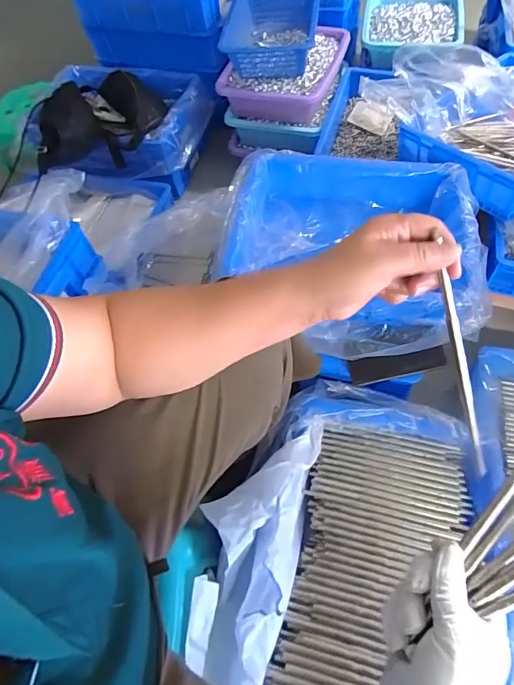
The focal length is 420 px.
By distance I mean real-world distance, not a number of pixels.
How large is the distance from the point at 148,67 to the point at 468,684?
1.471 m

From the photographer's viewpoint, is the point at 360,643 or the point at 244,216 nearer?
the point at 360,643

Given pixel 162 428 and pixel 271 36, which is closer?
pixel 162 428

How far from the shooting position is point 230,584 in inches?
26.25

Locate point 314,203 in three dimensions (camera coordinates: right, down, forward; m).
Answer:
(0.125, -0.309, 0.852)

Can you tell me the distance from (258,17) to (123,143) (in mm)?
523

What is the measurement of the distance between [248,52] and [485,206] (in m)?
0.665

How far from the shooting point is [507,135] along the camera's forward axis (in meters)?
0.833

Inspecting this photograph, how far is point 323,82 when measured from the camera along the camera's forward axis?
0.963 metres

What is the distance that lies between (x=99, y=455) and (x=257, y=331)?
19.8 cm

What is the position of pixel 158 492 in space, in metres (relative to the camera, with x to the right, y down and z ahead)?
(-0.090, 0.133, 0.454)

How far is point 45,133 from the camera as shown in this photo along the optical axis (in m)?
1.030

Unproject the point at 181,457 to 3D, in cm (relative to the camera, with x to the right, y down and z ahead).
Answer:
(-6.9, 10.0, 44.7)

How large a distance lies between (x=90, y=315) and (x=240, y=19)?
3.633 feet

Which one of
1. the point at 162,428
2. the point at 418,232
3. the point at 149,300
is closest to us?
the point at 418,232

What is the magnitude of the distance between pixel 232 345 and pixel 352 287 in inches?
4.69

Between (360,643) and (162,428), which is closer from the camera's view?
(162,428)

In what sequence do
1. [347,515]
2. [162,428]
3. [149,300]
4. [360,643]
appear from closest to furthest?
[149,300] → [162,428] → [360,643] → [347,515]

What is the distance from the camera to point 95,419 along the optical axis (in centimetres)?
42.9

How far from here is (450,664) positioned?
0.969 ft

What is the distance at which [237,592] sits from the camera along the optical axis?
65.3cm

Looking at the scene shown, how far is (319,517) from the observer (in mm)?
679

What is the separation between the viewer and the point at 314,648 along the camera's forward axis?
0.605 metres
